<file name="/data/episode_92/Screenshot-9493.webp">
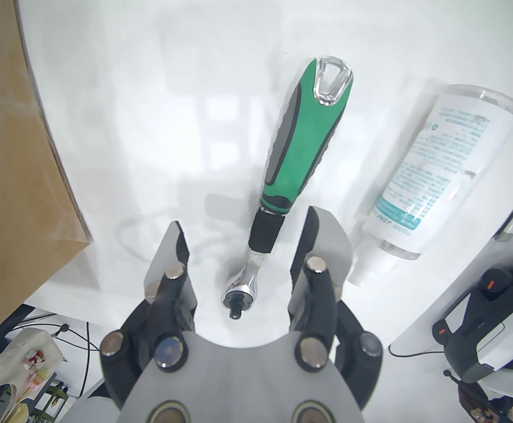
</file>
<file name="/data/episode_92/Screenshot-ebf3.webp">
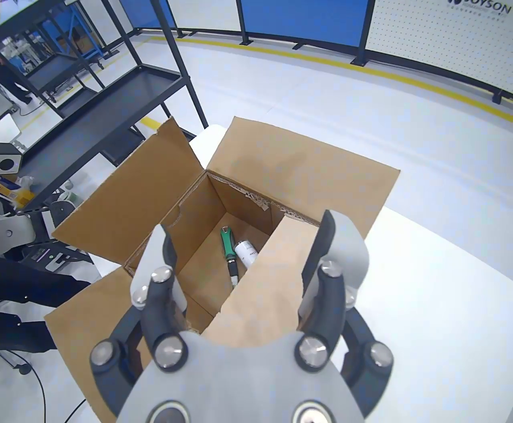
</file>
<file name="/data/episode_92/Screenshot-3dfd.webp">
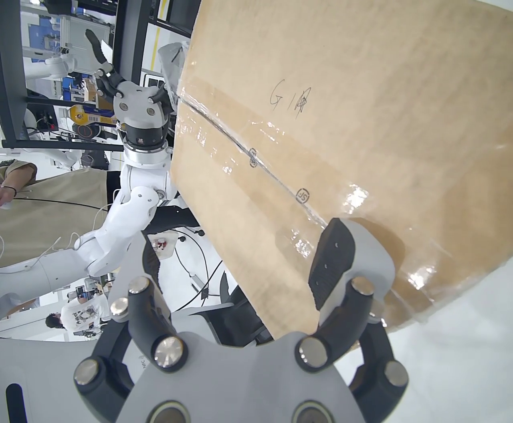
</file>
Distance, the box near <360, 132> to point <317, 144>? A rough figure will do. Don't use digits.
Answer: Three centimetres.
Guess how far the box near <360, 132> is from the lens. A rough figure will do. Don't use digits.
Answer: Eleven centimetres.
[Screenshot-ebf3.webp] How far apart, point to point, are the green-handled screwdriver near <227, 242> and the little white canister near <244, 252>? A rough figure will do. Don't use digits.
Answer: Five centimetres.
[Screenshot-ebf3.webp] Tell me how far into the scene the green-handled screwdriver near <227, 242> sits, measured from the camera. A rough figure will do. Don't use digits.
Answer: Forty-five centimetres.
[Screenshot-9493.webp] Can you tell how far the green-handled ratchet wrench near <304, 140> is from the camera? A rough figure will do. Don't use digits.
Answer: Ten centimetres.
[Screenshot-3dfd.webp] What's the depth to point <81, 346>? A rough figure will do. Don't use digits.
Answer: Thirty-seven centimetres.
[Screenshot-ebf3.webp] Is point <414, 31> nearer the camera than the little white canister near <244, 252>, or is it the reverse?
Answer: The little white canister near <244, 252>.
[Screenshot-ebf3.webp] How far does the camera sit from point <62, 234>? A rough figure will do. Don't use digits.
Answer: Twenty-three centimetres.
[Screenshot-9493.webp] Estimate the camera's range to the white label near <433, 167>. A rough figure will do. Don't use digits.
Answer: Ten centimetres.
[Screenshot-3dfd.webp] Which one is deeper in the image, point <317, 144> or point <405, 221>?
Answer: Point <317, 144>.
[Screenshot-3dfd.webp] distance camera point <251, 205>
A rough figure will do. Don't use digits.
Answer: Eighteen centimetres.
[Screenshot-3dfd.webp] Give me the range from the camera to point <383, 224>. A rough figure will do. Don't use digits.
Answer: Eleven centimetres.
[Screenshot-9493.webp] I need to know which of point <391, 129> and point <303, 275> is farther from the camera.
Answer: Point <391, 129>.
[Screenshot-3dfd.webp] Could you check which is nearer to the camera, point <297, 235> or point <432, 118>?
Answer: Point <432, 118>.
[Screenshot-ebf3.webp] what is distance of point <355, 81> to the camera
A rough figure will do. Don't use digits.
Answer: One hundred seventy centimetres.
